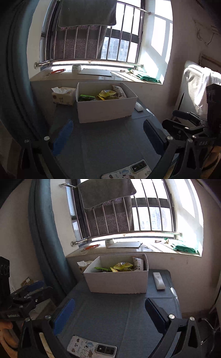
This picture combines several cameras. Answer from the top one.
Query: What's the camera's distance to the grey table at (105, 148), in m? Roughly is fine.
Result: 0.27 m.
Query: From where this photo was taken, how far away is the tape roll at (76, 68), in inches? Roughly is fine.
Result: 29 in.
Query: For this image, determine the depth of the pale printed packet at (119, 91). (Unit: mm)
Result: 494 mm.
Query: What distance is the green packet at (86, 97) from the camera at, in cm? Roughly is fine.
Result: 41 cm.
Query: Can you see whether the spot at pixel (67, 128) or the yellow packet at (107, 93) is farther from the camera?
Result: The yellow packet at (107, 93).
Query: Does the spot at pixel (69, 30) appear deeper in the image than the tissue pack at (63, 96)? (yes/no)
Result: Yes.
